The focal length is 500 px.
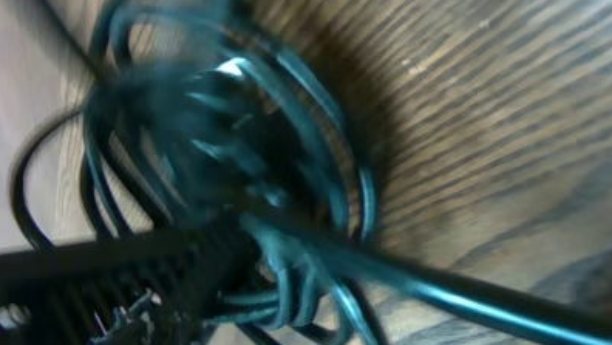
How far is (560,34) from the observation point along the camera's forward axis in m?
0.075

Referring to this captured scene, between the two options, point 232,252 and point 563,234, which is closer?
point 563,234

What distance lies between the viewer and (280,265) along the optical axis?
5.59 inches

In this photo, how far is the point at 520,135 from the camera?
3.46 inches

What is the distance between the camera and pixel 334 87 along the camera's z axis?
0.124 metres

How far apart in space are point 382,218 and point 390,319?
36 mm

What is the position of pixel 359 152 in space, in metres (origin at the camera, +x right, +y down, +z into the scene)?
(0.014, -0.005, 0.124)

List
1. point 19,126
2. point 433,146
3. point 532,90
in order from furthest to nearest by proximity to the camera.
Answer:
point 19,126 → point 433,146 → point 532,90

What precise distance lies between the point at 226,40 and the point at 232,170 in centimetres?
3.5

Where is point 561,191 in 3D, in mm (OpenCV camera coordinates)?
(47, 3, 86)

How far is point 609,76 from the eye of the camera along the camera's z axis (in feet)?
0.234

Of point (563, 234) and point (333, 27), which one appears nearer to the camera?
point (563, 234)

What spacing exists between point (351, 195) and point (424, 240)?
0.075ft

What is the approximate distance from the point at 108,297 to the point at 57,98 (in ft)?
0.750

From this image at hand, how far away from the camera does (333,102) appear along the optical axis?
12.4cm

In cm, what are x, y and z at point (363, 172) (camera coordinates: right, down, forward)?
(1.5, 0.0, 12.5)

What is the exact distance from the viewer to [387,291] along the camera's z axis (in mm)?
142

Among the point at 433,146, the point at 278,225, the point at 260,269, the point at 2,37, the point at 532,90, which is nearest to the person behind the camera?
the point at 532,90

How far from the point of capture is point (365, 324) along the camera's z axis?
0.152m

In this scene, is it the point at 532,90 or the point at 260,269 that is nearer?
the point at 532,90

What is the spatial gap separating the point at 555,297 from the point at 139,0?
0.535 feet

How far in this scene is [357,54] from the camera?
11.3cm

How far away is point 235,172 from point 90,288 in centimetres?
5.5
